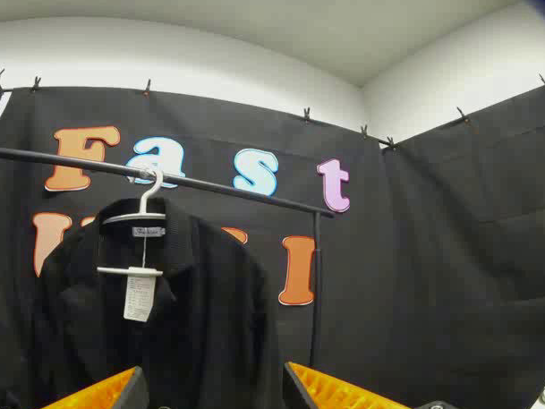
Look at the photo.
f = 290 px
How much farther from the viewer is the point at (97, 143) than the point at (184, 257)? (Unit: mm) 595 mm
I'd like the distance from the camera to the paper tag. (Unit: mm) 391 mm
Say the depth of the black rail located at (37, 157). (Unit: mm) 326 mm
